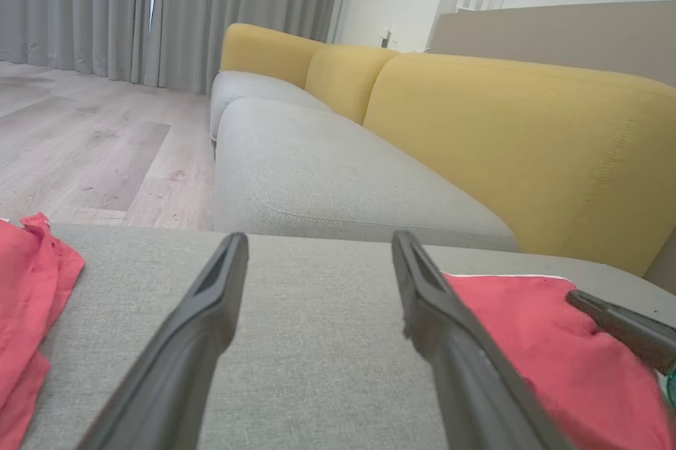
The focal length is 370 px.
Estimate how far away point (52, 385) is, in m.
0.18
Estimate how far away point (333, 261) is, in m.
0.37
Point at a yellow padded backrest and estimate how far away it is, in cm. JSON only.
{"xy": [573, 146], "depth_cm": 69.9}
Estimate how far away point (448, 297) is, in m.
0.08
